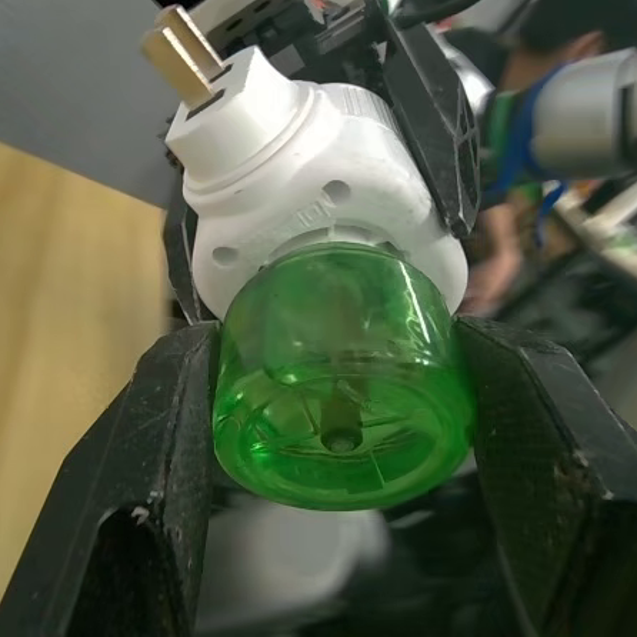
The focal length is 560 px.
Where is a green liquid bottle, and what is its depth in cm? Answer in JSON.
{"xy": [337, 377], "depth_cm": 8.4}
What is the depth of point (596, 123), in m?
0.274
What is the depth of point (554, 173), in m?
0.304
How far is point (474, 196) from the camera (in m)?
0.110
